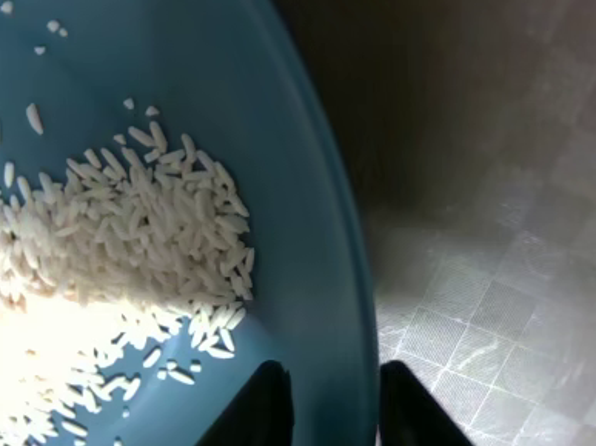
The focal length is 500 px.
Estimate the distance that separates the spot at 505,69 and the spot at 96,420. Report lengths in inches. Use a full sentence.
Measured point to point, the spot at 505,69 and the spot at 96,420 are 5.0 in apart.
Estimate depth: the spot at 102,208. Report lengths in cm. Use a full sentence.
The z-distance from the camera to the spot at 102,208 is 10.9 cm.
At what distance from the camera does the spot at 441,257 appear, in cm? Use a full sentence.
The estimated depth of the spot at 441,257 from the camera is 11.2 cm.
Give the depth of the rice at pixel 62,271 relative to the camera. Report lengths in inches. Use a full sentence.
Along the camera's viewing axis, the rice at pixel 62,271 is 4.4 in out.
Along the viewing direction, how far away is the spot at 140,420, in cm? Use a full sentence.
The spot at 140,420 appears at a camera distance of 12.8 cm.
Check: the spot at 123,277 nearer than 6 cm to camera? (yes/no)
No.
